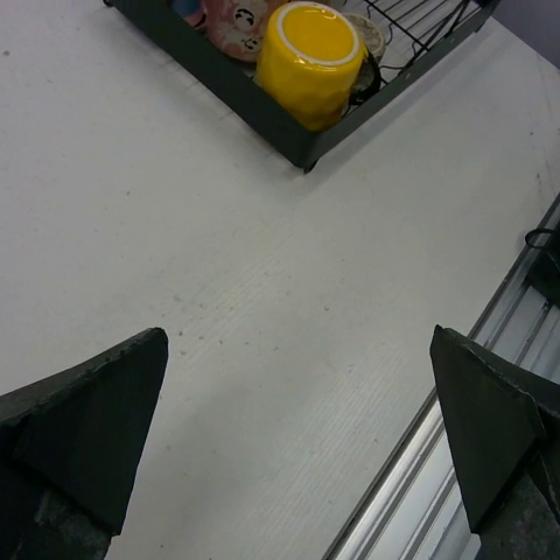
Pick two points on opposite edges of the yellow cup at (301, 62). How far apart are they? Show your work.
Actual size ≈ 8.1 cm
Opposite edges: (261, 46), (355, 83)
Size in the image = √((355 − 261)² + (83 − 46)²) = 101 px
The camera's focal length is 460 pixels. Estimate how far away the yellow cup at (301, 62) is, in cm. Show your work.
Distance from the camera = focal length × actual size / size in the image = 460 × 8.1 / 101 = 36.9 cm
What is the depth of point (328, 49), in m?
0.36
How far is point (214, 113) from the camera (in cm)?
44.5
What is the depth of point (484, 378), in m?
0.10
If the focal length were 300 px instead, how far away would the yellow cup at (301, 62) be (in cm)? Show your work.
Distance from the camera = focal length × actual size / size in the image = 300 × 8.1 / 101 = 24.1 cm
